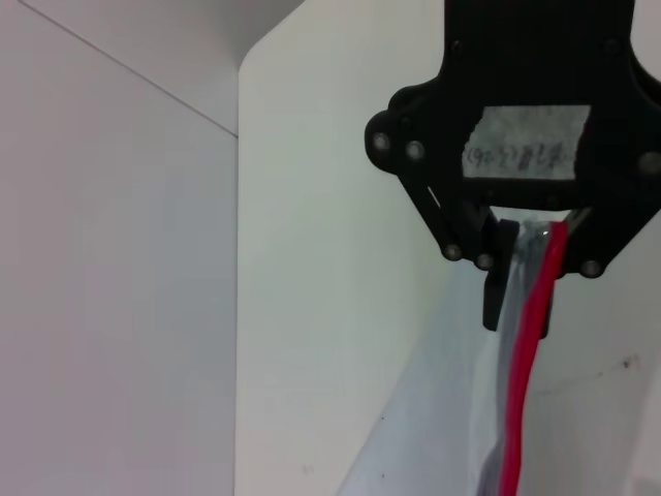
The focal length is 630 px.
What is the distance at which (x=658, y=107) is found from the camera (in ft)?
0.377

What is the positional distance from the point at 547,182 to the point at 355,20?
36.1 cm

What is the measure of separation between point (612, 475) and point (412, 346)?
12.6 centimetres

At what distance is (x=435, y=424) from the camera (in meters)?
0.329

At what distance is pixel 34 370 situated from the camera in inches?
15.17

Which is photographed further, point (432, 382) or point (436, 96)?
point (432, 382)

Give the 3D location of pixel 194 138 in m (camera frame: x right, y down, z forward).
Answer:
(-0.107, -0.093, 0.526)

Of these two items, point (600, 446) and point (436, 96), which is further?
point (600, 446)

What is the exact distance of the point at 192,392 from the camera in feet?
1.528

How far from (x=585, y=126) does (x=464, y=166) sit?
0.078 feet

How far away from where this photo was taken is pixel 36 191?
1.359ft

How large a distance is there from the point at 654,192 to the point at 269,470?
360 millimetres

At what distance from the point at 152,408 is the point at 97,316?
0.074 m

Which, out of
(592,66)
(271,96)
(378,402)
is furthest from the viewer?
(271,96)

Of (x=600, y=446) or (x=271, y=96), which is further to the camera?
(x=271, y=96)

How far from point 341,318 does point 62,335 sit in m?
0.178

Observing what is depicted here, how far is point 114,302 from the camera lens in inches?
17.19

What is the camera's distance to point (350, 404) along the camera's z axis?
0.382m

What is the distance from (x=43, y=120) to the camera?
430 millimetres

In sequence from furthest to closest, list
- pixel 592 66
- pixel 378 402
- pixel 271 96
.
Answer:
pixel 271 96 > pixel 378 402 > pixel 592 66

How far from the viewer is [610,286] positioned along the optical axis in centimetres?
26.2

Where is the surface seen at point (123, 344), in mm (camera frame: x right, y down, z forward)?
(-137, 64, 434)

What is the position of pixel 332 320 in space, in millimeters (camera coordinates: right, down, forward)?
(5, 46, 409)
